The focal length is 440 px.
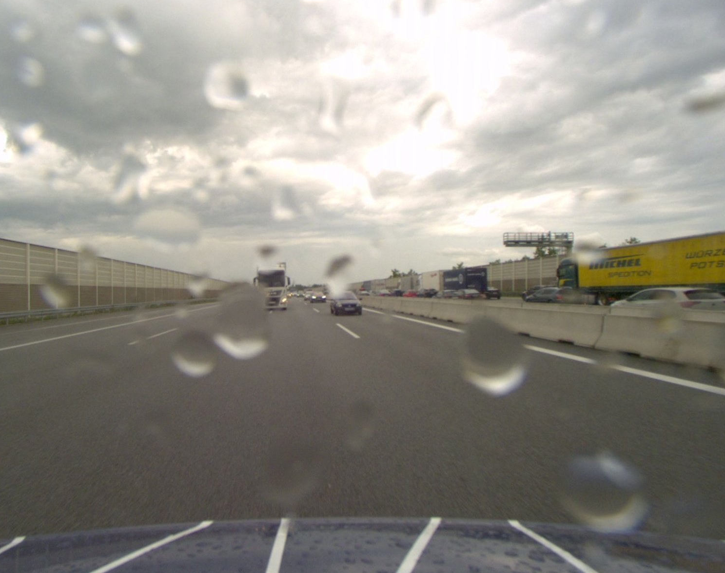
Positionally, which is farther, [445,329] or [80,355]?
[445,329]

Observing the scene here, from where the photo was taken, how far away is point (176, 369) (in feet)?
30.1

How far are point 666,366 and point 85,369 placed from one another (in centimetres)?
1171

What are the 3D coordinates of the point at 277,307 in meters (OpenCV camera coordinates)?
(-7.26, 1.76, 35.53)

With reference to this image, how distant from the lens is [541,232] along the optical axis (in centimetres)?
6079

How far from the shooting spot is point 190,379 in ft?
26.6

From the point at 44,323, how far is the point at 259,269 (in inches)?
683

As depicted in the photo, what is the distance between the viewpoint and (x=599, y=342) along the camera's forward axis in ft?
36.5

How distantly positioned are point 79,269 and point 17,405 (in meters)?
36.9

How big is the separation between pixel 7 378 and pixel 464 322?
15.4 meters

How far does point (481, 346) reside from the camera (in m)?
12.3

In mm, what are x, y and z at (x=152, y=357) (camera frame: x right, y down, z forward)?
(-5607, 1886, 10900)

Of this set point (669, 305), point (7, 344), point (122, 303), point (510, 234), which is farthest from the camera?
point (510, 234)

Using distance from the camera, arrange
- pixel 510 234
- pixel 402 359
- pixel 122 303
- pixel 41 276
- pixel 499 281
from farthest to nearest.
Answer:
1. pixel 499 281
2. pixel 510 234
3. pixel 122 303
4. pixel 41 276
5. pixel 402 359

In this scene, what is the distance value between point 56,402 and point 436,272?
6081 centimetres

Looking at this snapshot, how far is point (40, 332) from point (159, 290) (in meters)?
45.6

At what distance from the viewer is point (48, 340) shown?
50.2ft

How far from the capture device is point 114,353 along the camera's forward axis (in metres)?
11.6

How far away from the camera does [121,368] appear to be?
30.0ft

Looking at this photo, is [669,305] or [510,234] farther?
[510,234]

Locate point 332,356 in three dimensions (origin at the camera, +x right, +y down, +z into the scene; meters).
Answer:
(-0.85, 1.71, 10.80)

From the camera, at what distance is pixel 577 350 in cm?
1169

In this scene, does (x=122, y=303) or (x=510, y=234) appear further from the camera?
(x=510, y=234)
